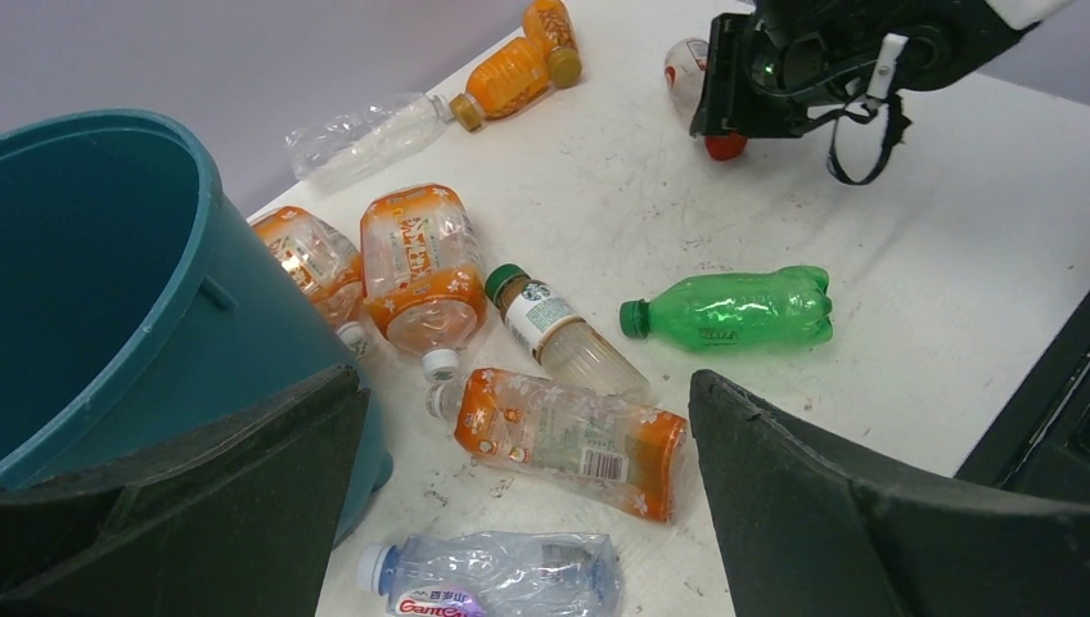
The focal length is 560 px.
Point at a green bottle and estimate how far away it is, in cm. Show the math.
Pixel: (732, 309)
Endpoints: (619, 315), (830, 303)
Apparent size = √((830 − 619)² + (315 − 303)²) = 211 px
True size ≈ 15.7 cm
Depth = focal length × true size ÷ apparent size = 560 × 15.7 ÷ 211 = 41.7 cm
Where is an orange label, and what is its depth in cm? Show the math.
Pixel: (539, 427)
Endpoints: (460, 412), (680, 471)
Apparent size = √((680 − 460)² + (471 − 412)²) = 228 px
True size ≈ 16.5 cm
Depth = focal length × true size ÷ apparent size = 560 × 16.5 ÷ 228 = 40.5 cm
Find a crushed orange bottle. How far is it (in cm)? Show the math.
Pixel: (509, 80)
Endpoints: (457, 119), (541, 56)
Apparent size = √((541 − 457)² + (119 − 56)²) = 105 px
True size ≈ 12.1 cm
Depth = focal length × true size ÷ apparent size = 560 × 12.1 ÷ 105 = 64.5 cm
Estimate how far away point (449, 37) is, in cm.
73.0
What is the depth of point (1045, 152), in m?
0.504
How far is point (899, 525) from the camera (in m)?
0.060
